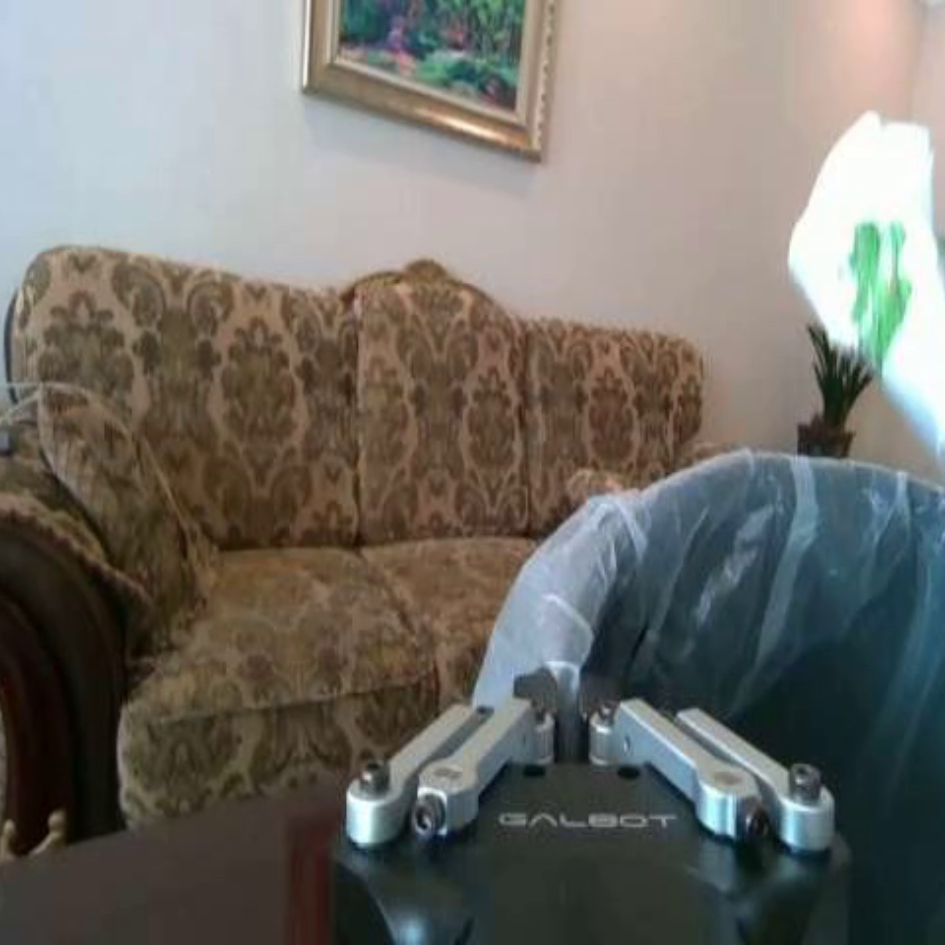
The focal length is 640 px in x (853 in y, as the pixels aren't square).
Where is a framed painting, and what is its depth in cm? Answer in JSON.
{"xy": [461, 67], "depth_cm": 203.4}
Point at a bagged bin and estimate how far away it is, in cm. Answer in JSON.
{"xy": [865, 621], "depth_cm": 28.9}
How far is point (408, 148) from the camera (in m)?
2.000
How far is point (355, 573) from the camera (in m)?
1.505
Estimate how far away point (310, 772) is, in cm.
109.6
